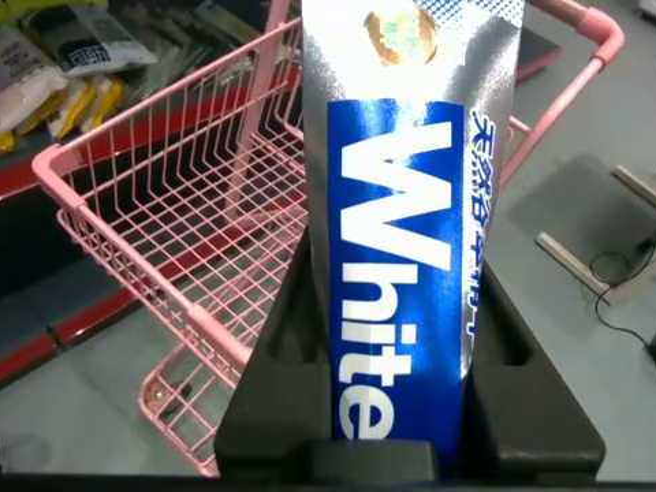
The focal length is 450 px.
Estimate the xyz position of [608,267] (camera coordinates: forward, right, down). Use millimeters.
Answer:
(1562, 998, 76)

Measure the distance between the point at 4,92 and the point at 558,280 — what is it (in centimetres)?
151.3

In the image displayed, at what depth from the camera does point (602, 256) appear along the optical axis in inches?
62.28

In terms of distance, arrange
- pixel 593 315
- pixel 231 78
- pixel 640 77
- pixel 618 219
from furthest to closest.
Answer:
pixel 640 77, pixel 618 219, pixel 593 315, pixel 231 78

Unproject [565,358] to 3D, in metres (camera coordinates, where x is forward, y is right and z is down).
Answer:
(1.290, 0.692, 0.331)

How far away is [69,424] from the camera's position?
3.174 ft

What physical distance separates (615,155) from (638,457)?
1373 mm

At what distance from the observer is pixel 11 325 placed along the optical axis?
95.5 cm

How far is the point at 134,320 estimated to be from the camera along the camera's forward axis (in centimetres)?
111.8

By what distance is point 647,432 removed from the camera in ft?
3.986

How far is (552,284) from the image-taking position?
1.444m

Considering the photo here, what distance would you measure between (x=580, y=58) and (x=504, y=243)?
1.730 metres

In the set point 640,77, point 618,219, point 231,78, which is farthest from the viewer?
point 640,77

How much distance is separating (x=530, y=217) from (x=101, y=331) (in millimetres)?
1415

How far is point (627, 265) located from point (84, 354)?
5.719 feet

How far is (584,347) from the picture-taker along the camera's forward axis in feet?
4.357

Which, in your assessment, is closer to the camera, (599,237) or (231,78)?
(231,78)

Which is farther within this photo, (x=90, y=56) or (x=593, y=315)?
(x=593, y=315)

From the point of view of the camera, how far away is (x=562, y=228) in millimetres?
1617

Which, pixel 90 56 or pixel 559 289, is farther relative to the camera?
pixel 559 289

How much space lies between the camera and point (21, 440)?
935 mm

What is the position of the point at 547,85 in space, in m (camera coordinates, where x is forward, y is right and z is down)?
(2.266, 1.125, -0.827)

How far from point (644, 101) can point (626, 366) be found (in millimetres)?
1765
